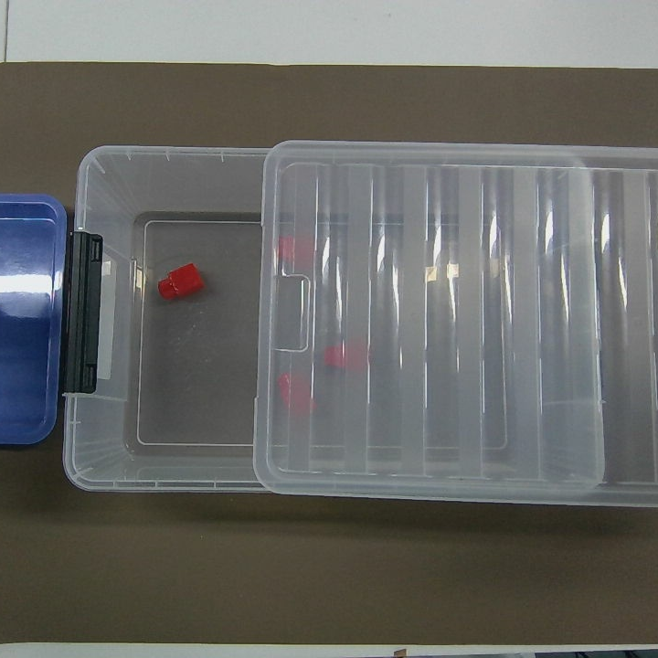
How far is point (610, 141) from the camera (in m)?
0.883
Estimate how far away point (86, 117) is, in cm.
89.0
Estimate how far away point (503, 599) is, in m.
0.817
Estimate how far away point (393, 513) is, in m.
0.834
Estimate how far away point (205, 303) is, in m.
0.862
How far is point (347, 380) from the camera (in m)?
0.678
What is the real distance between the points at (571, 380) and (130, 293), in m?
0.559
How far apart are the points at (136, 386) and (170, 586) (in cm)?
26.5
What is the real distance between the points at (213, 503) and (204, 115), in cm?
54.0
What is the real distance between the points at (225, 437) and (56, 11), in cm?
66.3
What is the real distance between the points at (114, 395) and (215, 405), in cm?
13.5
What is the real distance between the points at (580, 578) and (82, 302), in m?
0.720
